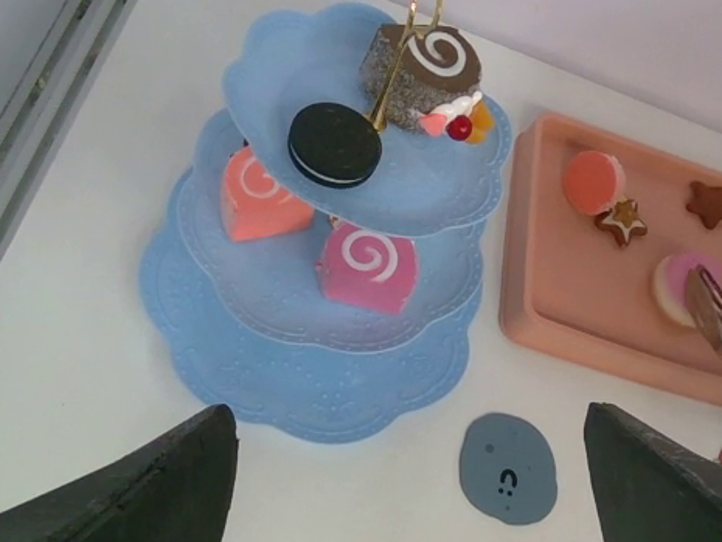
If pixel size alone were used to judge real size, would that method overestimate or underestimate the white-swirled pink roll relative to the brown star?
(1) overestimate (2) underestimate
(1) overestimate
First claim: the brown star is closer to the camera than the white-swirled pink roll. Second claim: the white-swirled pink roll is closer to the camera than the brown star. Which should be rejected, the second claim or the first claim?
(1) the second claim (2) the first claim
(2) the first claim
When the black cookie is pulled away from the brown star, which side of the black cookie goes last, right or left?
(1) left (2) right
(2) right
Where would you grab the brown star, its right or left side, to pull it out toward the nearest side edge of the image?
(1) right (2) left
(1) right
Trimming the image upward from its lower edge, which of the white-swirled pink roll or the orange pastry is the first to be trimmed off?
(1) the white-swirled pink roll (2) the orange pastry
(1) the white-swirled pink roll
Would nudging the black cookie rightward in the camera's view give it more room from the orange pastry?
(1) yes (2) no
(2) no
